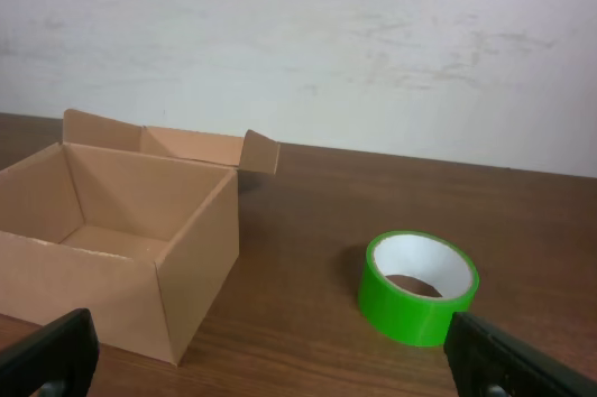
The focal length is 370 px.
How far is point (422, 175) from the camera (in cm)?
54.9
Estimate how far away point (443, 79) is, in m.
0.538
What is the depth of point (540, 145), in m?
0.556
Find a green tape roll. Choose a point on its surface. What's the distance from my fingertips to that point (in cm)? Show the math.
Where the fingertips would meet: pixel (273, 327), depth ≈ 9.5 cm
Green tape roll: pixel (410, 316), depth ≈ 27.7 cm
Ahead = object depth − fingertip depth = 27.7 − 9.5 = 18.2 cm
Right of the fingertips ≈ 10.4 cm
Down from the fingertips ≈ 5.9 cm
Distance = √(ahead² + right² + down²) = √(18.2² + 10.4² + 5.9²) = 21.8 cm
